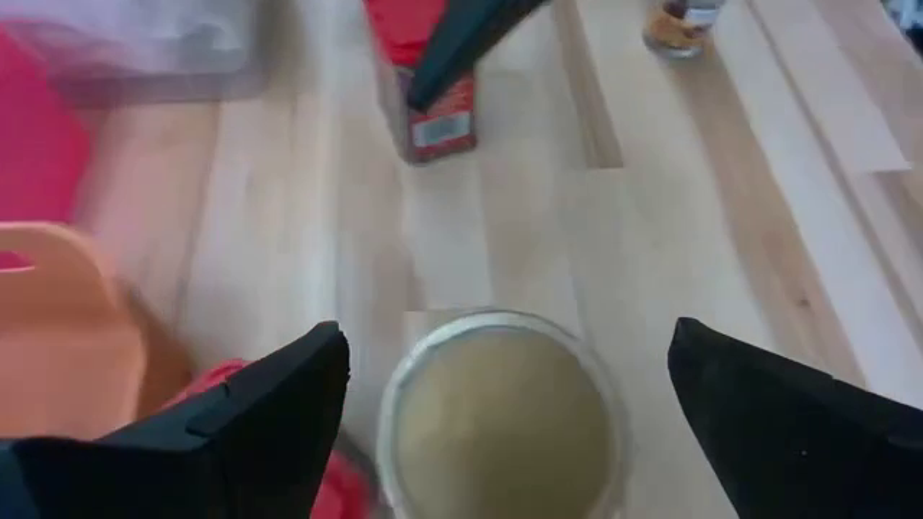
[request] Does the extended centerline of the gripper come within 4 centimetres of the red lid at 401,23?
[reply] no
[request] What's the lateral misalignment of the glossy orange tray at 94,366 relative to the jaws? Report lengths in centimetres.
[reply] left 18.0
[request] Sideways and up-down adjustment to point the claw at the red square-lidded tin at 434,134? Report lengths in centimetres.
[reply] left 2.7, up 3.5
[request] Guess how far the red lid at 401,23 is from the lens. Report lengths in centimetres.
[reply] 20.9
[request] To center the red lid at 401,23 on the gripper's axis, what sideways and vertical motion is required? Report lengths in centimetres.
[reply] left 3.9, up 8.6
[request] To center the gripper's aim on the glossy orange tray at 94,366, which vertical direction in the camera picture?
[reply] down
